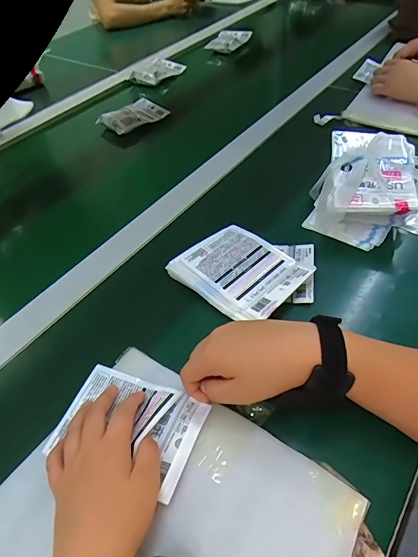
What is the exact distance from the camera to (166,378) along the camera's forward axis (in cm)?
40.2

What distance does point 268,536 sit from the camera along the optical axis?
30.3 cm

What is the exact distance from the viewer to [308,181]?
60.9 cm

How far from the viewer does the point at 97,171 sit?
1975mm

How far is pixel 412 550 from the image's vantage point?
1.353ft

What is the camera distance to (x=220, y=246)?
50.7 cm

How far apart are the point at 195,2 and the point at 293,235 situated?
40.31 inches

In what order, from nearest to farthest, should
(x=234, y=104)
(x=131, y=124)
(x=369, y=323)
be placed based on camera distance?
(x=369, y=323), (x=131, y=124), (x=234, y=104)

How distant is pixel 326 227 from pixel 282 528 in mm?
358

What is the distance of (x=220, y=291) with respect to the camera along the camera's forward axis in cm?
46.0

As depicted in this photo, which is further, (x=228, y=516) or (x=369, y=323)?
(x=369, y=323)

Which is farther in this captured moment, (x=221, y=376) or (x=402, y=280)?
(x=402, y=280)

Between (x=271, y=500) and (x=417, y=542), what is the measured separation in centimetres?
22.2

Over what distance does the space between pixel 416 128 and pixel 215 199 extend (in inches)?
14.91

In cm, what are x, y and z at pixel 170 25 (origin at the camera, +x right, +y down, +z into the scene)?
(-13.3, -87.2, 133.8)

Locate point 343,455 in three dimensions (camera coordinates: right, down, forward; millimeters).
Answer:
(125, 164, 360)

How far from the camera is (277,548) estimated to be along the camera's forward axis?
0.30 meters

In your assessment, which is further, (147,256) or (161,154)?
(161,154)

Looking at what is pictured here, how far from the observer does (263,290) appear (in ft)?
1.51

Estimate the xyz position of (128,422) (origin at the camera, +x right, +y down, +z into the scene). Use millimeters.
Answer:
(-72, 129, 347)

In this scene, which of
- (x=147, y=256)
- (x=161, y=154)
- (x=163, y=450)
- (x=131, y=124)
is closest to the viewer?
(x=163, y=450)

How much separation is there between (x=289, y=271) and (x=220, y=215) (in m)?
0.35

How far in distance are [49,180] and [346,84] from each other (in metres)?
1.57
